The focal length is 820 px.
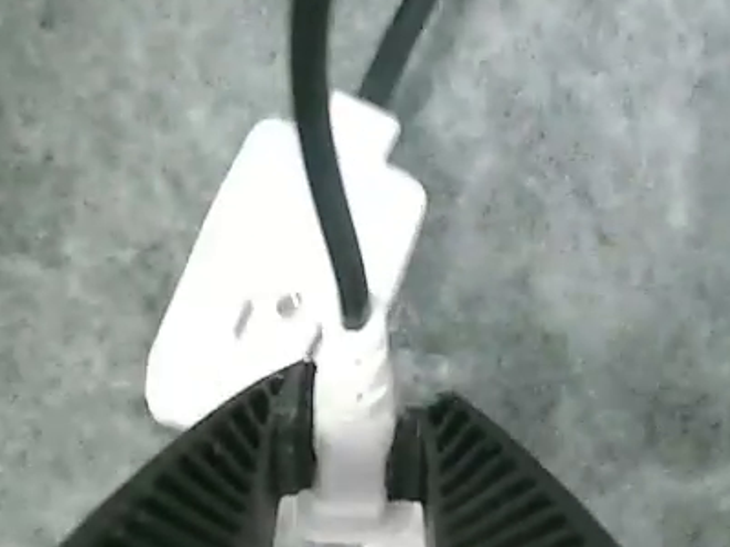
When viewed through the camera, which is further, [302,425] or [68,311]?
[68,311]

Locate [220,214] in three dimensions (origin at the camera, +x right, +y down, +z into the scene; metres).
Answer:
(-0.024, -0.010, 0.138)

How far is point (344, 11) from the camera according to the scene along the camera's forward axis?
13.7 centimetres

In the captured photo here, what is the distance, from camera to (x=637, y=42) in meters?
0.14

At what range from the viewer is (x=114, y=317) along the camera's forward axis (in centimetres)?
14.6

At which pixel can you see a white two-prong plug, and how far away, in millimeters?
(352, 465), 120 millimeters

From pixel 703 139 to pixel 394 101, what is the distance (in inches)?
2.16

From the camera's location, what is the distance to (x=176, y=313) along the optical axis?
142 millimetres

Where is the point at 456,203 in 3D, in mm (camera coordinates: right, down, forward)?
(16, -12, 143)

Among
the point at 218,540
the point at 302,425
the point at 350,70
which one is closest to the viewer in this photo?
the point at 218,540

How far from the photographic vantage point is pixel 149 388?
0.14 m

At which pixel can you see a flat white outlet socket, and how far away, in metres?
(257, 280), 0.137 metres

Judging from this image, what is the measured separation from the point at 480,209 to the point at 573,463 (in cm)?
5.1

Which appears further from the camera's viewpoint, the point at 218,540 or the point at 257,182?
the point at 257,182

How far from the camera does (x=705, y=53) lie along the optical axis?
13.9cm

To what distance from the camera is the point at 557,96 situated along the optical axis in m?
0.14

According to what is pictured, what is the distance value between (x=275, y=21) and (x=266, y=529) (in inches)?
3.18

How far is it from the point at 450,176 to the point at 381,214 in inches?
0.92

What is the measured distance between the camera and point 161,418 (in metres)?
0.14
